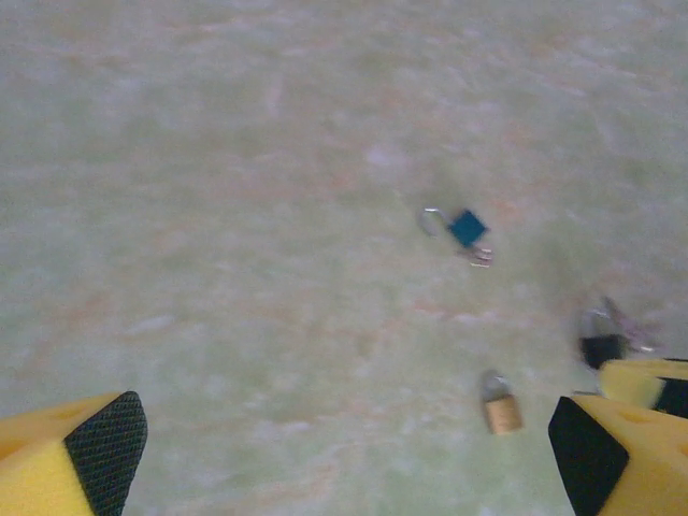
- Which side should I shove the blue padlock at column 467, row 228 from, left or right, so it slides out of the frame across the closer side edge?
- Left
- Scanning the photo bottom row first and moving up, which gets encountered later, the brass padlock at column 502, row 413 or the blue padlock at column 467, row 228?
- The blue padlock
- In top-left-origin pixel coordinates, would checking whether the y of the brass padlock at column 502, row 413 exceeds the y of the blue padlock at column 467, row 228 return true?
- Yes
